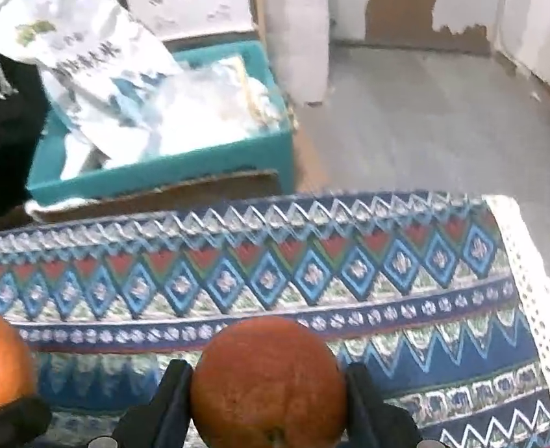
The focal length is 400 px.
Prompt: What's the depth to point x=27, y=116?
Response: I'd estimate 539 mm.

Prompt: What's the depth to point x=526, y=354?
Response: I'd estimate 241 mm.

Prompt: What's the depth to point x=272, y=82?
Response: I'd estimate 543 mm.

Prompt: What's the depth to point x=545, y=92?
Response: I'd estimate 1225 mm.

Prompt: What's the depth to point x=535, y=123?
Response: I'd estimate 1117 mm.

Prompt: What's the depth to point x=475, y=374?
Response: I'd estimate 247 mm.

